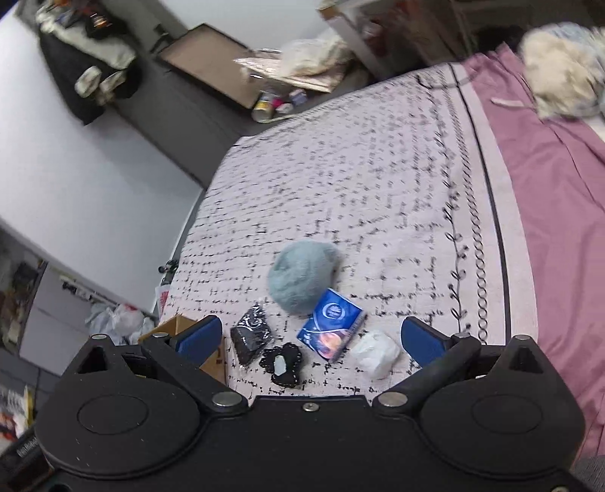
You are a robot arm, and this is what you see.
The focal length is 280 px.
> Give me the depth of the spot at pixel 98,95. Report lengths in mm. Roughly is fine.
923 mm
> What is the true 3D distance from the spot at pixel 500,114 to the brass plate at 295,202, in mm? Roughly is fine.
no brass plate visible
